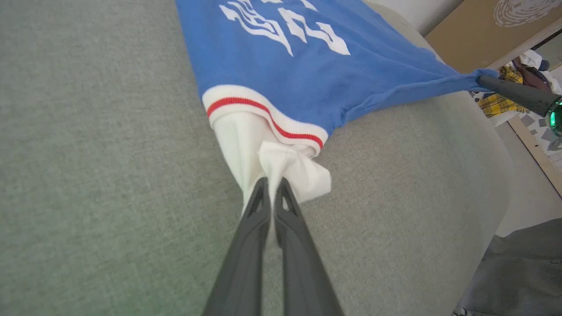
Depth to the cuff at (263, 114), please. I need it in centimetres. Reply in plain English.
From the viewpoint of this photo, the cuff at (263, 114) is 13.7cm away.

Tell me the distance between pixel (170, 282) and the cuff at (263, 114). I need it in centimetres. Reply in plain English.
The Euclidean distance from pixel (170, 282) to the cuff at (263, 114) measures 10.1cm.

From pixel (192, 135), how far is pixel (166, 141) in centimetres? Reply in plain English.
The distance from pixel (192, 135) to pixel (166, 141) is 1.5cm.

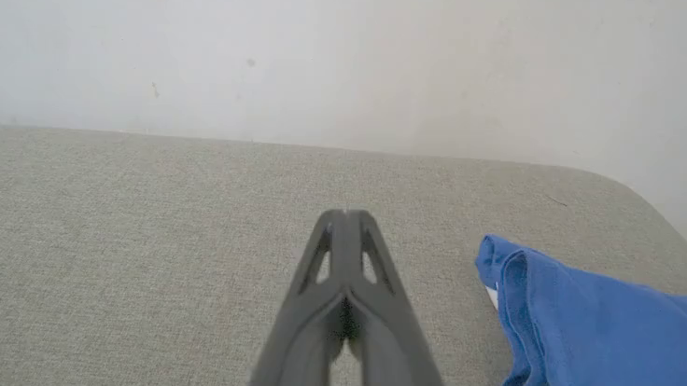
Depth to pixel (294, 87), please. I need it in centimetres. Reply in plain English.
From the viewpoint of this photo, pixel (294, 87) is 57.8cm away.

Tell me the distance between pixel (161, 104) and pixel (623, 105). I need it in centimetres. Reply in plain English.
The Euclidean distance from pixel (161, 104) to pixel (623, 105) measures 59.9cm.

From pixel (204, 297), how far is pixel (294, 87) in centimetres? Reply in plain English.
The distance from pixel (204, 297) to pixel (294, 87) is 35.5cm.

